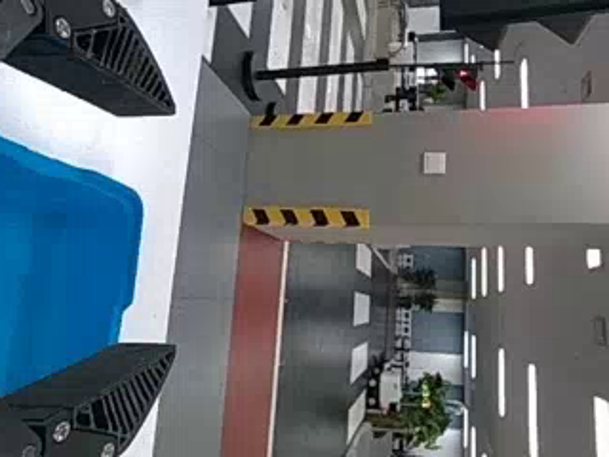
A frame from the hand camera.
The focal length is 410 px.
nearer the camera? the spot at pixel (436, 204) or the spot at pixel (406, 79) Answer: spot at pixel (436, 204)
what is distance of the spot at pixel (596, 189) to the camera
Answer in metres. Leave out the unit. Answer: 2.06
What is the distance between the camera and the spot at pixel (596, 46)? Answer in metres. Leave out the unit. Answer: 3.69
